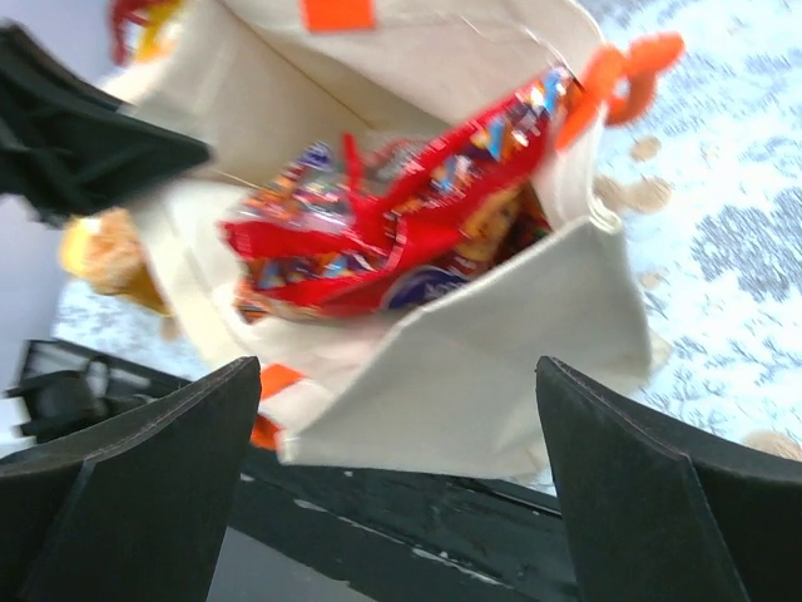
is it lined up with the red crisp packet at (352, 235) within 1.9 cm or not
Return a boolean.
false
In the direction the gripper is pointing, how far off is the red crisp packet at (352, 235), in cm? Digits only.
9.9
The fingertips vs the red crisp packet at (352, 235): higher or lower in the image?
lower
